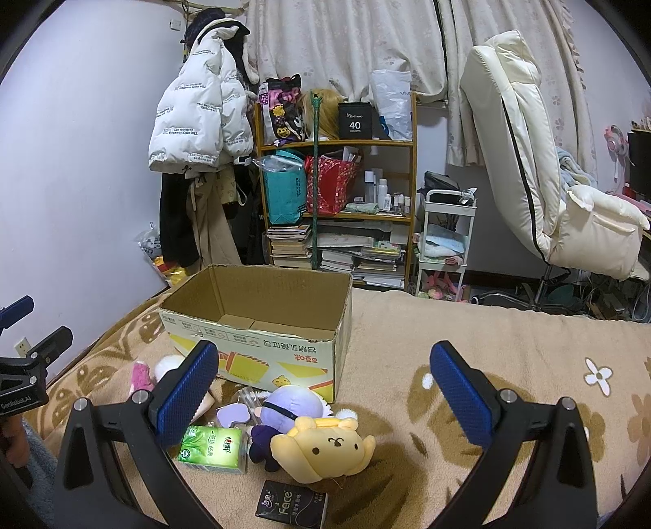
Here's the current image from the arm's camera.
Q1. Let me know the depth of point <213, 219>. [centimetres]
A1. 110.1 centimetres

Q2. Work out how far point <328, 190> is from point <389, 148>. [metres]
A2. 0.427 metres

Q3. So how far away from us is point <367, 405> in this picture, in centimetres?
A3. 28.3 centimetres

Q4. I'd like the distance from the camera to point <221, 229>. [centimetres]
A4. 112.6 centimetres

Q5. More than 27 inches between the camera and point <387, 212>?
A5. yes

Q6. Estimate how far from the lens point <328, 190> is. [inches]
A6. 40.8 inches

